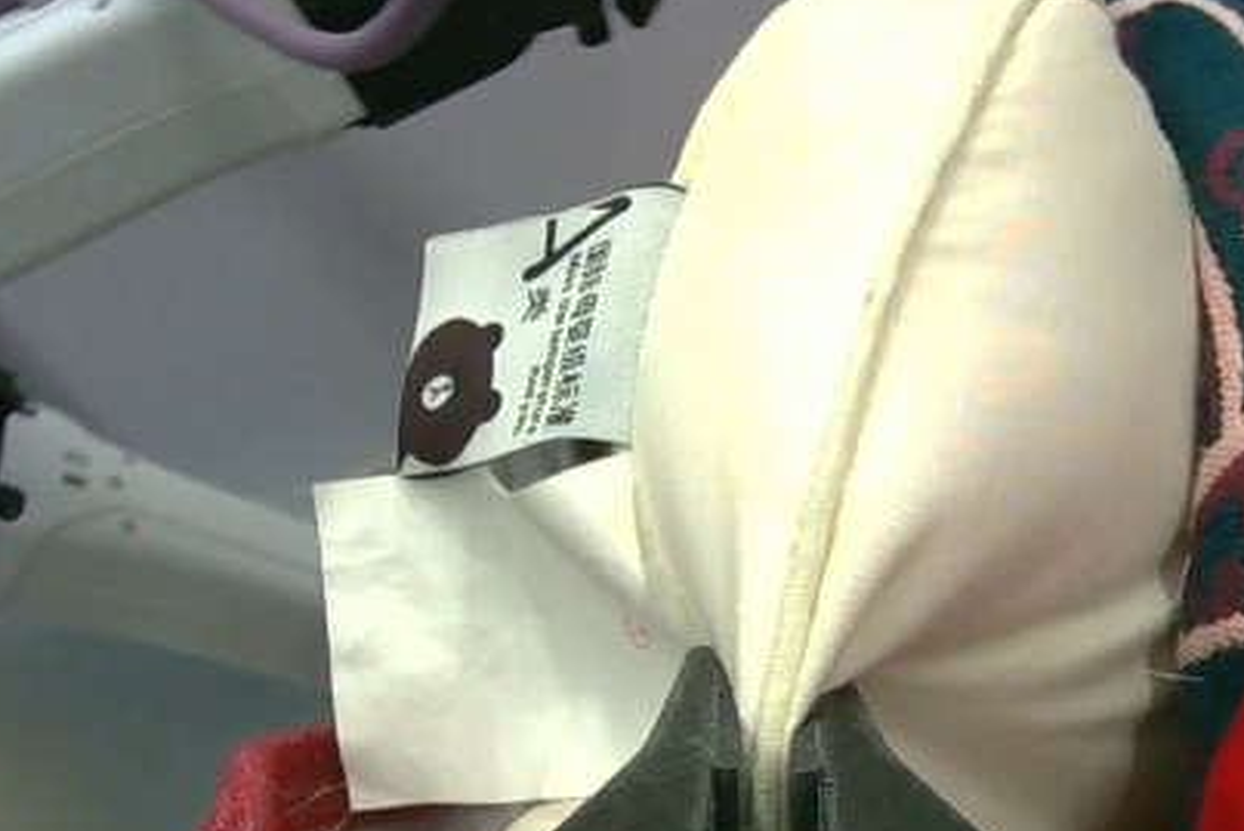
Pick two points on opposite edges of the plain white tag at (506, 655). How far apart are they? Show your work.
Actual size: about 4.4 cm
Opposite edges: (491, 480), (520, 800)
Size in the image = sqrt((520 - 491)^2 + (800 - 480)^2) = 321 px
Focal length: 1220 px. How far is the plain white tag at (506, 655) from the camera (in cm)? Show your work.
Distance from the camera = focal length * actual size / size in the image = 1220 * 4.4 / 321 = 16.7 cm
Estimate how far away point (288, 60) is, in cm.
31.0
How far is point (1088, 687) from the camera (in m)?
0.150
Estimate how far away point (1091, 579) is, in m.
0.146
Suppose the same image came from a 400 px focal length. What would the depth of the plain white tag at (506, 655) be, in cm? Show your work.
Distance from the camera = focal length * actual size / size in the image = 400 * 4.4 / 321 = 5.5 cm
